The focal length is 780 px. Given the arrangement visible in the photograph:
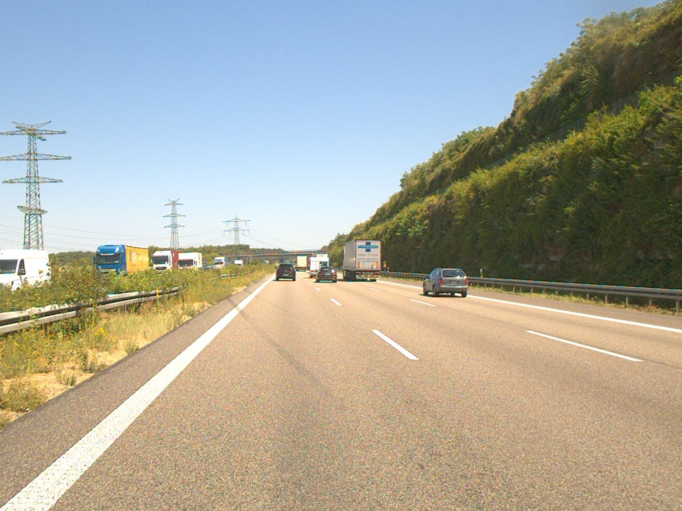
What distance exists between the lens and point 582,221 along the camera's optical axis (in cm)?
4345

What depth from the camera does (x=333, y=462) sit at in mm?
6101

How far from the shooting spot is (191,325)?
19041 millimetres

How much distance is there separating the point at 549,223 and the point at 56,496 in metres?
47.0

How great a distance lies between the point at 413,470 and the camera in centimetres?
586

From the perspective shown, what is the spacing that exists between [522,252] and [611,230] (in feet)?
48.6

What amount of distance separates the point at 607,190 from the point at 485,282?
1389cm

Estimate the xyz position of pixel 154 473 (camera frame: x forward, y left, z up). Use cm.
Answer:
(560, 135, -151)

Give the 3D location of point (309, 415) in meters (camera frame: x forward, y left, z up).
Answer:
(7.98, 0.32, -1.57)

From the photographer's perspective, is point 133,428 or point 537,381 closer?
point 133,428

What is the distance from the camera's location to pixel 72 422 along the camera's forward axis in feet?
24.4

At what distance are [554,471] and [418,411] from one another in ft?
8.47

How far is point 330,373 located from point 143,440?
4.67m

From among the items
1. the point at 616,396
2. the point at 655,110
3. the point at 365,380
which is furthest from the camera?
the point at 655,110

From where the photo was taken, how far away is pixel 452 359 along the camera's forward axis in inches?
516

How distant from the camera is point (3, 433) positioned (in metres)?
6.88

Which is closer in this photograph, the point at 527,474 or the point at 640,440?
the point at 527,474

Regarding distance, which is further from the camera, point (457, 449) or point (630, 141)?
point (630, 141)

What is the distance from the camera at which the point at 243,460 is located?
614cm

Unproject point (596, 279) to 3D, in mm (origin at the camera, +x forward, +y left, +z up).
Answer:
(39666, -12806, -1148)

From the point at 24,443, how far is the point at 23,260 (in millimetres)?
34230

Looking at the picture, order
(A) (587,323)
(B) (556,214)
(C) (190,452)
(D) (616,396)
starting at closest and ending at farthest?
(C) (190,452) < (D) (616,396) < (A) (587,323) < (B) (556,214)

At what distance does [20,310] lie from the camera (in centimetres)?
1234
